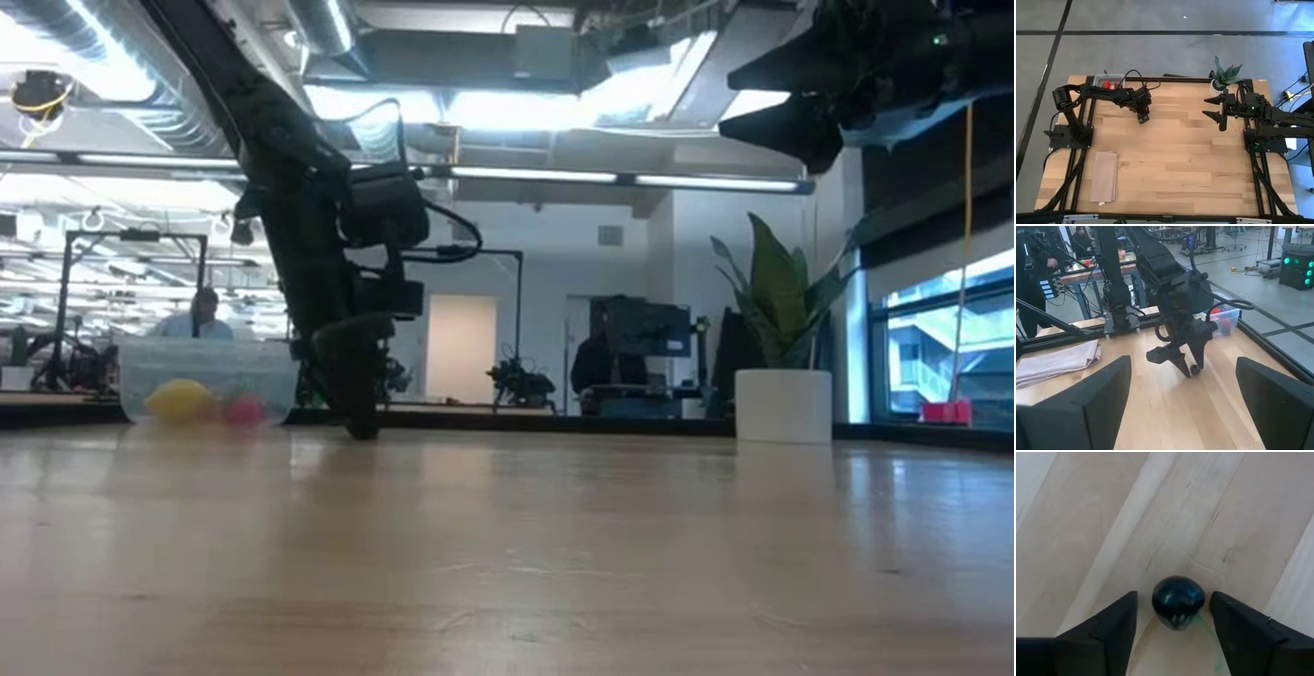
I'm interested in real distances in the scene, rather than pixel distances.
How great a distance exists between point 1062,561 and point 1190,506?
0.076 metres

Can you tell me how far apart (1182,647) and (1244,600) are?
4.2 cm

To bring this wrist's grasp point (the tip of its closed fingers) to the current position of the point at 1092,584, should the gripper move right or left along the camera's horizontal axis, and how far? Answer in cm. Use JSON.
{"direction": "left", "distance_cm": 4.5}

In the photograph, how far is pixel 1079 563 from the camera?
108 millimetres

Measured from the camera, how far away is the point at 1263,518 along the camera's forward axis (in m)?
0.110

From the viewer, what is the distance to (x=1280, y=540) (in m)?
0.110

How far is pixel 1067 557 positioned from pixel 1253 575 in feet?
0.333

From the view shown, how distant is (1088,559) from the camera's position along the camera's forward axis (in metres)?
0.108

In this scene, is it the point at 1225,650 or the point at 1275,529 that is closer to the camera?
the point at 1225,650

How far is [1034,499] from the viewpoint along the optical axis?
0.107 metres

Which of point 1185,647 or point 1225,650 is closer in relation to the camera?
point 1225,650

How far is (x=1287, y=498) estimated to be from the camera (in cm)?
11.0

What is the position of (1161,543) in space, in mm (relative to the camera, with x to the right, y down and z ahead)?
(-2, -11, 109)

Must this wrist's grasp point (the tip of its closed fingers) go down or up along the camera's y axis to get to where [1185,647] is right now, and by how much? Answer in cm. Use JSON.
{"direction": "down", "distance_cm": 2.5}

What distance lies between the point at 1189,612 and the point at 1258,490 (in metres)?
0.075

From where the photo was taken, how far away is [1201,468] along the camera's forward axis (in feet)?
0.359

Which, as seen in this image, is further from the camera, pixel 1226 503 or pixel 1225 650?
pixel 1226 503

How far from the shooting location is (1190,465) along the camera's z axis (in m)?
0.109

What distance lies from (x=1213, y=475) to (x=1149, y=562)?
0.191ft

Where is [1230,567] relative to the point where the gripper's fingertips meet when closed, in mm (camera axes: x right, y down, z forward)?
(30, -18, 0)

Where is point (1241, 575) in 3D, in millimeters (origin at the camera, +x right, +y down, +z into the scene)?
(41, 6, 110)

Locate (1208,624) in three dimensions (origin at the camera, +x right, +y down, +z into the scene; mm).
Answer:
(24, 32, 110)

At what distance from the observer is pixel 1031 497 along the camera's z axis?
0.107m

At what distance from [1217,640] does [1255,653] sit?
0.152 ft

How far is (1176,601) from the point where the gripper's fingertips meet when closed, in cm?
1.6
